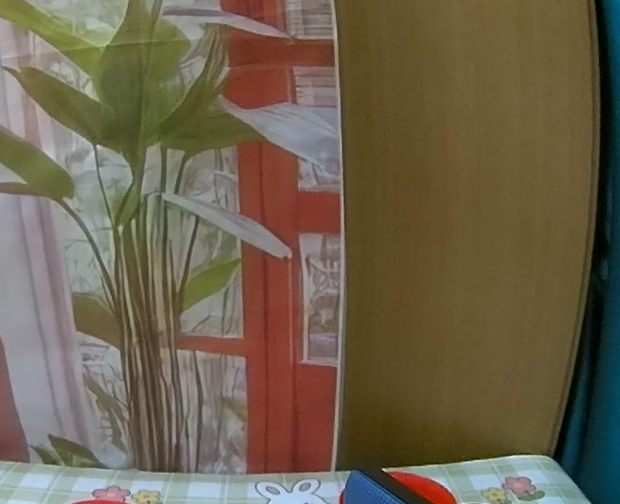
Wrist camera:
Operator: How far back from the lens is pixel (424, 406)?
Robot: 29.0in
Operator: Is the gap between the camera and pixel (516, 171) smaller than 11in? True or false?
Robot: false
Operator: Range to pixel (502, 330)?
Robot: 28.1in
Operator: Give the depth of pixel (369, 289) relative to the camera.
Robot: 27.2in
